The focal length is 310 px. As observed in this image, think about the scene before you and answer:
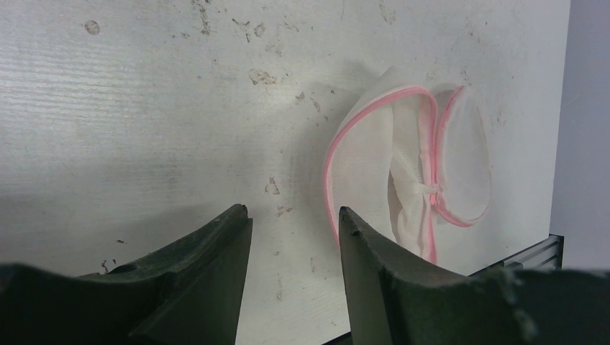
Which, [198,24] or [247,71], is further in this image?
[247,71]

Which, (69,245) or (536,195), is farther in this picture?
(536,195)

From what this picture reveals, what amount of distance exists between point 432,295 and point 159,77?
189 mm

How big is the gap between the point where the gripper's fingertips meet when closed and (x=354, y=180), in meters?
0.080

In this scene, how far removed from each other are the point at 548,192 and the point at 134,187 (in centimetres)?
69.5

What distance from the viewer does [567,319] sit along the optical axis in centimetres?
3.0

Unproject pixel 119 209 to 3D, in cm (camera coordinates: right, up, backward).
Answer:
(-10.5, -1.9, -17.6)

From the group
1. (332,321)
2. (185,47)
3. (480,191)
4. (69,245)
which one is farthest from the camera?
(480,191)

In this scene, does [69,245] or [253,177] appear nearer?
[69,245]

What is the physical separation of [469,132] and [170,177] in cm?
36.0

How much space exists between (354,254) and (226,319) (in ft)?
0.162

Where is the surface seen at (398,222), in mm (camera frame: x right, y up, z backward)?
(88, -43, -287)

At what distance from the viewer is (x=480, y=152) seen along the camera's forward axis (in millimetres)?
408

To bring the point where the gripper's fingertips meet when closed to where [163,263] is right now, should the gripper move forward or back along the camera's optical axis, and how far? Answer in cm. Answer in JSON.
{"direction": "back", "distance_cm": 7.2}

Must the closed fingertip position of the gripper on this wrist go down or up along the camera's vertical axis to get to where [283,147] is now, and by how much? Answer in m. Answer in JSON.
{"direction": "up", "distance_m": 0.039}

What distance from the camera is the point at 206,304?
8.5 cm

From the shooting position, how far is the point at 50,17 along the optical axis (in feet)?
0.498

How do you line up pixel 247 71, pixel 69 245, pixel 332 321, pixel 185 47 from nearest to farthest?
pixel 69 245 → pixel 185 47 → pixel 247 71 → pixel 332 321

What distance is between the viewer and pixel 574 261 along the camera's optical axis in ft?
2.069

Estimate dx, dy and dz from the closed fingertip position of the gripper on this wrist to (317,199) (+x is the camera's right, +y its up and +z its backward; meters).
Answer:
(0.017, -0.002, -0.110)

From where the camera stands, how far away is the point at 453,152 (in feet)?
1.217

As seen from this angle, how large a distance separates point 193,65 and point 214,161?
0.061 m

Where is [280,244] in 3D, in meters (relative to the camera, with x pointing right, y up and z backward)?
(-0.017, -0.053, -0.243)

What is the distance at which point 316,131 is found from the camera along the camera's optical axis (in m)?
0.253

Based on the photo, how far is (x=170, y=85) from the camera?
18.6 centimetres

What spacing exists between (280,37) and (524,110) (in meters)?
0.448

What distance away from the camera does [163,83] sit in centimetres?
18.4
